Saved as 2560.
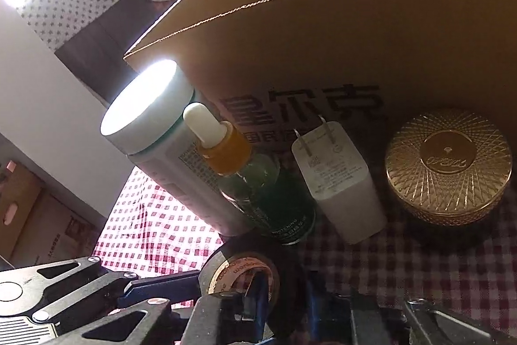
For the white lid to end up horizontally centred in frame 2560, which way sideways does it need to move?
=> right
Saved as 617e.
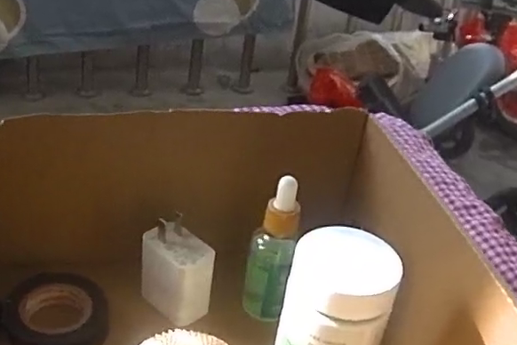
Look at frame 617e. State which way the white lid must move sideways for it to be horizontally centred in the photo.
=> left
